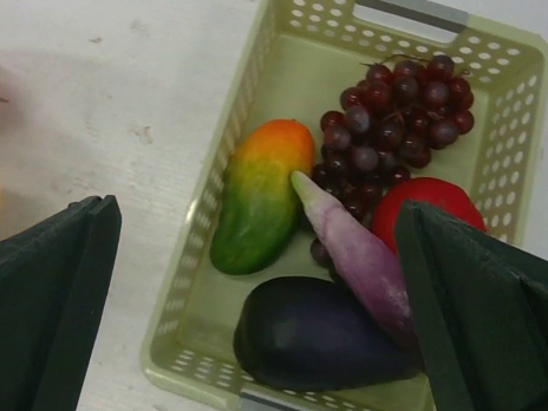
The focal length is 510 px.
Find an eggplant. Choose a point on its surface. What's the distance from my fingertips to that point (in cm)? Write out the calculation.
Where the fingertips would meet: pixel (254, 207), depth: about 14.9 cm
Eggplant: pixel (312, 345), depth: about 31.8 cm
Ahead = object depth - fingertip depth = 31.8 - 14.9 = 16.9 cm
Right of the fingertips: about 3.2 cm
Down from the fingertips: about 10.7 cm
Straight-line distance = sqrt(ahead^2 + right^2 + down^2) = sqrt(16.9^2 + 3.2^2 + 10.7^2) = 20.3 cm
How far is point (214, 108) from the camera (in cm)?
43.0
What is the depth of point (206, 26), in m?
0.449
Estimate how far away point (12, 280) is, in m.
0.087
